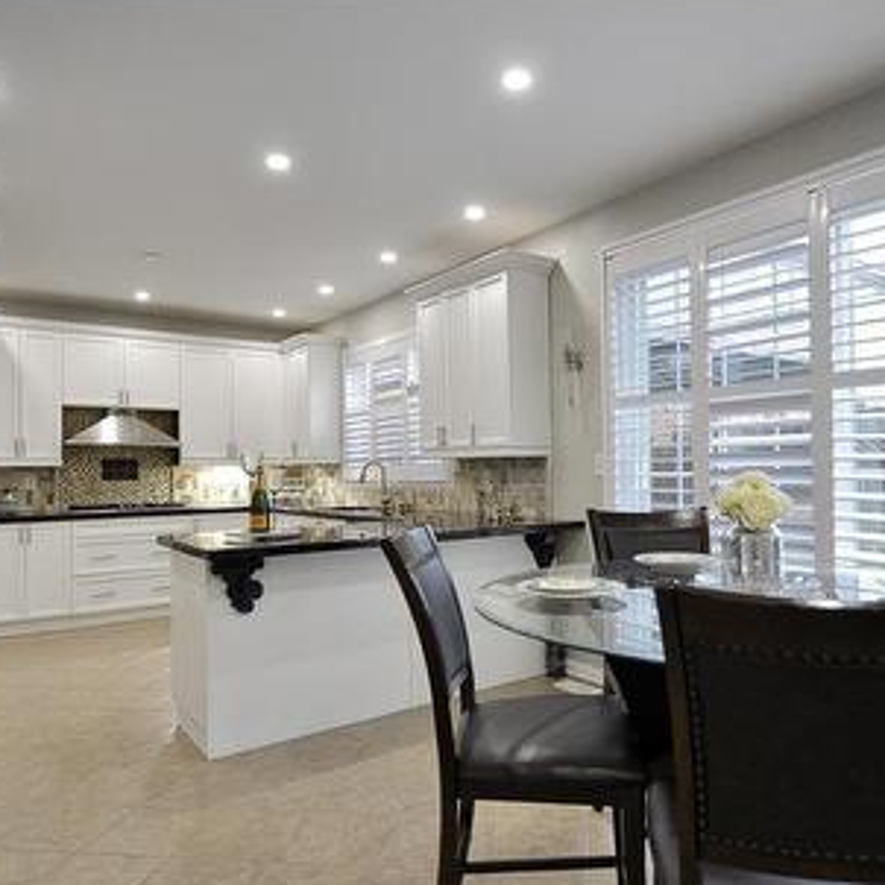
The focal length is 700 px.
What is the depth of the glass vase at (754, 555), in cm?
201.2
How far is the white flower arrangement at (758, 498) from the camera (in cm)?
196.2
